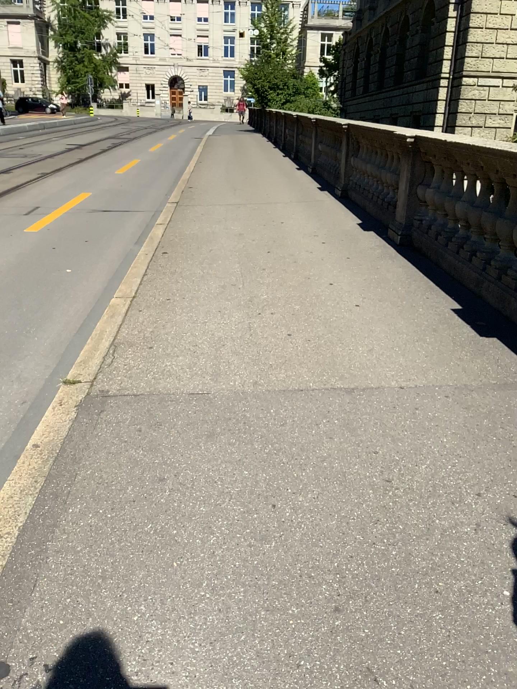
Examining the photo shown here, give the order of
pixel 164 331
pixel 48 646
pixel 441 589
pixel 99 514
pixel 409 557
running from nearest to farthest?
pixel 48 646 → pixel 441 589 → pixel 409 557 → pixel 99 514 → pixel 164 331

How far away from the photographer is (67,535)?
1.94 m

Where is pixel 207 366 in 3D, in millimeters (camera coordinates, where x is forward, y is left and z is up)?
(3154, 287, -129)

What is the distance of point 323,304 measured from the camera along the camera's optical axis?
4.03 meters

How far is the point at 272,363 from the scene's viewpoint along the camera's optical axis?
10.5ft

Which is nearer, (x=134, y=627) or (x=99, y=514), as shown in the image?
(x=134, y=627)

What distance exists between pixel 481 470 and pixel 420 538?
1.68 ft

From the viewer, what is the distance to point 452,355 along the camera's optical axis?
10.8 ft

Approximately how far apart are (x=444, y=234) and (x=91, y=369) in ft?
10.7

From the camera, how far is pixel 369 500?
82.8 inches

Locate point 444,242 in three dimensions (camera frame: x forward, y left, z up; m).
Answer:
(4.89, -1.57, 0.85)

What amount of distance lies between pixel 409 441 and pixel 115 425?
1.30 m

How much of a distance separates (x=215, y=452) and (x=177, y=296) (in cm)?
196

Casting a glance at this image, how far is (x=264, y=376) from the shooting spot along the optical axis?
3039 mm

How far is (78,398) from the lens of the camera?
9.27ft

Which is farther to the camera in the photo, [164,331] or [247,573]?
[164,331]

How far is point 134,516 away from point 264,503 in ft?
1.51

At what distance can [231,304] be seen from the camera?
4016 millimetres

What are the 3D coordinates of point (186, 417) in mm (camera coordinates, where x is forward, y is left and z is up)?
(2650, 340, -345)

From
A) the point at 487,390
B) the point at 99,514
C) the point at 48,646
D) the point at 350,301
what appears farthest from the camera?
the point at 350,301

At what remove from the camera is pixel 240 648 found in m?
1.53

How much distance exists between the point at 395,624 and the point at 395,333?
2.20m

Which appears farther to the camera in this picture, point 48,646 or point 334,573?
point 334,573
